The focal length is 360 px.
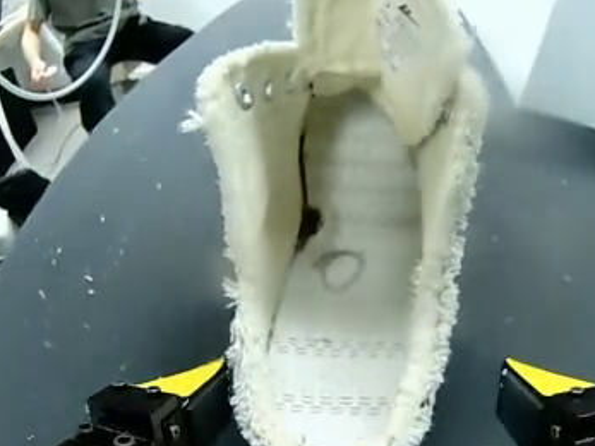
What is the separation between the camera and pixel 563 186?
0.212 metres

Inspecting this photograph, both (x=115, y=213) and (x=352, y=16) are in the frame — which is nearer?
(x=352, y=16)

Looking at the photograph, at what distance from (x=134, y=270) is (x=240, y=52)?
4.96 inches

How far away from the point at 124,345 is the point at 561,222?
265mm

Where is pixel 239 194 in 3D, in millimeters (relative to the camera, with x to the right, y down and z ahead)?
(-20, -10, 123)

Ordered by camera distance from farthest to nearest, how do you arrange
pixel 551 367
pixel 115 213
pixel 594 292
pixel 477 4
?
pixel 477 4 > pixel 115 213 > pixel 594 292 > pixel 551 367

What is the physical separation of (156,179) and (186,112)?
82 millimetres

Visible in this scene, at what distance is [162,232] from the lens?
0.661 feet

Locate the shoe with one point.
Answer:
(335, 265)

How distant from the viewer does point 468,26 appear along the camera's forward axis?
431mm

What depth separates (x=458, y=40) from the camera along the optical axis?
104 mm

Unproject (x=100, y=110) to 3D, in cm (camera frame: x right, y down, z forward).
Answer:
(-73.2, -40.3, 113.6)

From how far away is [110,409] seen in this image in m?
0.069

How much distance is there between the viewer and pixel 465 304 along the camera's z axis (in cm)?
15.9

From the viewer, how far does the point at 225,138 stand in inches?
4.60

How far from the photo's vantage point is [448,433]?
0.121 m

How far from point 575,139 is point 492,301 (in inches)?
8.33

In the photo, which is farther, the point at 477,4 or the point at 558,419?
the point at 477,4
